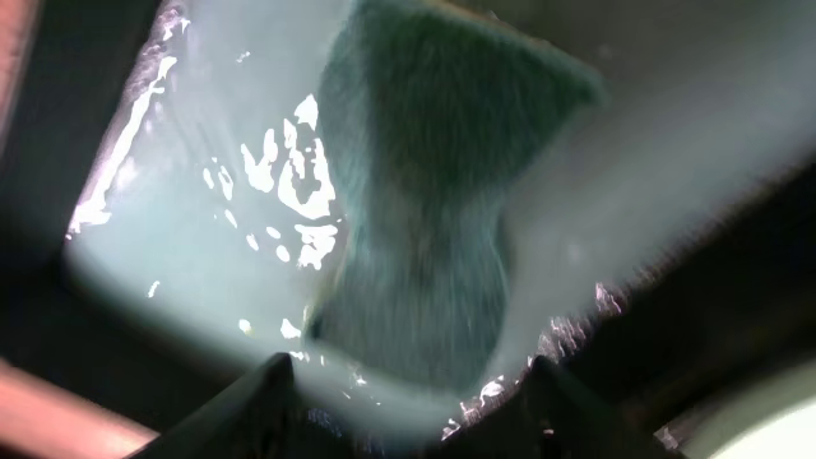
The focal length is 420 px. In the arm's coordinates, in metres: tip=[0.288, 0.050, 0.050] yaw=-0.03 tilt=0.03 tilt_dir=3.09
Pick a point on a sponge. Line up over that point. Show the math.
Sponge: at (434, 191)
Where the gripper would land: (412, 281)
Offset right in the picture ~ 0.005 m
Offset up in the picture ~ 0.028 m
Picture right, in the arm's axes = (cos(yaw), sin(yaw)) = (cos(-0.03), sin(-0.03)) = (1.000, -0.030)
Picture up, in the arm's axes = (-sin(yaw), cos(yaw)) = (0.030, 1.000)
Move = offset right * picture right + offset up * picture up = 0.005 * (1.000, -0.030) + 0.028 * (0.030, 1.000) = (0.006, 0.028) m
New position = tip + move = (0.288, 0.050) + (0.006, 0.028) = (0.294, 0.078) m
Distance to move = sqrt(0.006**2 + 0.028**2) = 0.029 m
Already lined up (within 0.02 m)? 0.029 >= 0.02, so no
